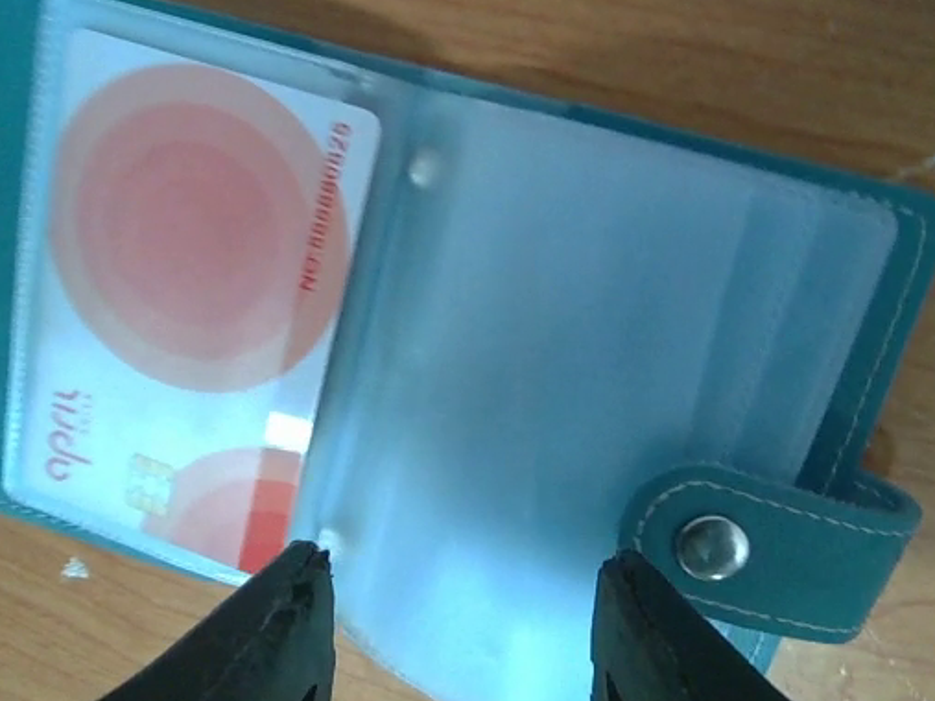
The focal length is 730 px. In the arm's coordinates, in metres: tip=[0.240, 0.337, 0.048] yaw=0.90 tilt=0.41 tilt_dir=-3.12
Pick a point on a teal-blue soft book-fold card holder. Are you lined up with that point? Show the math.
Teal-blue soft book-fold card holder: at (622, 332)
Where the gripper would land: (505, 514)
Offset right in the picture ≈ 0.017 m
Offset up in the picture ≈ 0.030 m
Picture right, in the arm's axes = (cos(yaw), sin(yaw)) = (cos(0.90), sin(0.90)) = (0.622, 0.783)
Picture up, in the arm's axes = (-sin(yaw), cos(yaw)) = (-0.783, 0.622)
Move = offset right × picture right + offset up × picture up = 0.017 × (0.622, 0.783) + 0.030 × (-0.783, 0.622) = (-0.013, 0.032) m
Target = tip + move = (0.240, 0.337) + (-0.013, 0.032) = (0.227, 0.369) m
Distance to move = √((-0.013)² + 0.032²) = 0.035 m
Lined up (within 0.02 m)? 0.035 ≥ 0.02, so no
